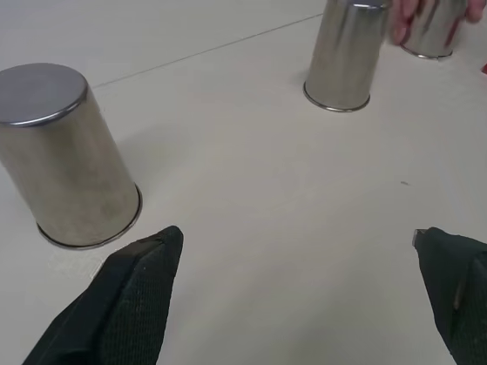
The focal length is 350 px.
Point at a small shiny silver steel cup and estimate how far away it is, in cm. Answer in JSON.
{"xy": [53, 143], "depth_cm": 14.6}
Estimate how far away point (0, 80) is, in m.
0.149
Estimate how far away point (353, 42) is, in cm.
24.7
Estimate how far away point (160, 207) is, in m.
0.211
